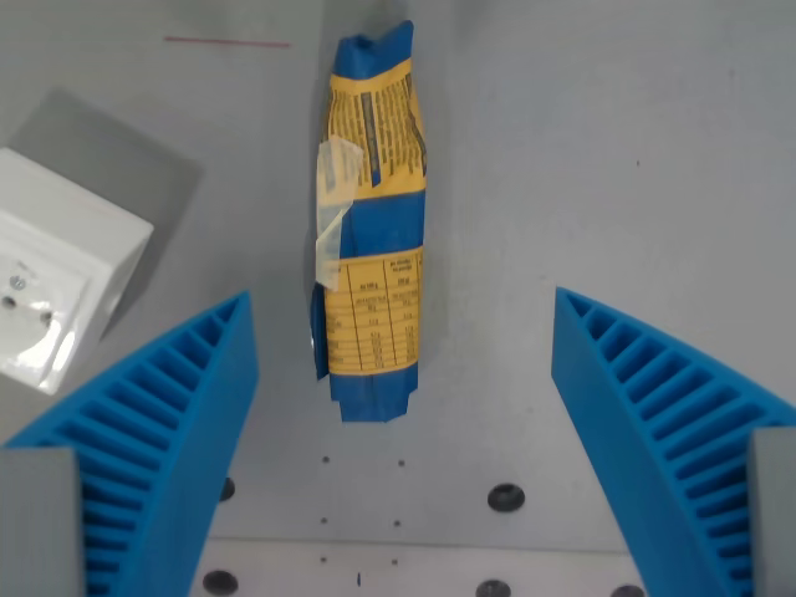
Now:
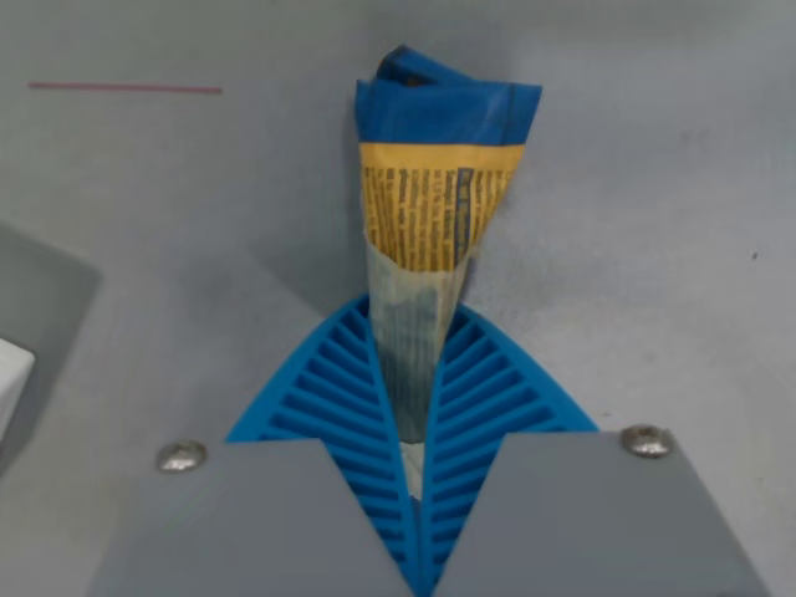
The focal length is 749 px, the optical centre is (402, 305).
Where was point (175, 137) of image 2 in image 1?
[256, 76]
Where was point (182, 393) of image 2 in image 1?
[251, 257]
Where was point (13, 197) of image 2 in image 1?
[147, 114]
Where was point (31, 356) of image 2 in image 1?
[151, 226]
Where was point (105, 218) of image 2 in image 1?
[206, 130]
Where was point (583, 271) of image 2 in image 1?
[525, 173]
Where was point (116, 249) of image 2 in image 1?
[213, 152]
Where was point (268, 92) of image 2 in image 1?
[317, 46]
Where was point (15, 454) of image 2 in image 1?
[134, 299]
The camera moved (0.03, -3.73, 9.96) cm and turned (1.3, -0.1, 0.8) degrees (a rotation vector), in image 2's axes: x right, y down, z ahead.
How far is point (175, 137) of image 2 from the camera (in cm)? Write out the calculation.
In image 1: (256, 76)
Lens distortion: small
Without the rotation = (256, 76) rotated by (-1.3, 0.1, -0.8) degrees = (255, 97)
Parallax in x = 255 - 175 = 80 px
Pixels from centre = 255 - 402 = -147 px
Depth = (focal length * move right - pixels from centre * move ahead) / parallax = (749 * 0.03 - (-147) * 9.96) / 80 = (22.47 - (-1464.12)) / 80 = 1486.59 / 80 = 18.6 cm
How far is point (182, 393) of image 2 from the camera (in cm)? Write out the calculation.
In image 1: (251, 257)
Lens distortion: small
Without the rotation = (251, 257) rotated by (-1.3, 0.1, -0.8) degrees = (252, 276)
Parallax in y = 276 - 393 = -117 px
Pixels from centre = 276 - 305 = -29 px
Depth = (focal length * move down - pixels from centre * move ahead) / parallax = (749 * (-3.73) - (-29) * 9.96) / (-117) = (-2793.77 - (-288.84)) / (-117) = -2504.93 / (-117) = 21.4 cm
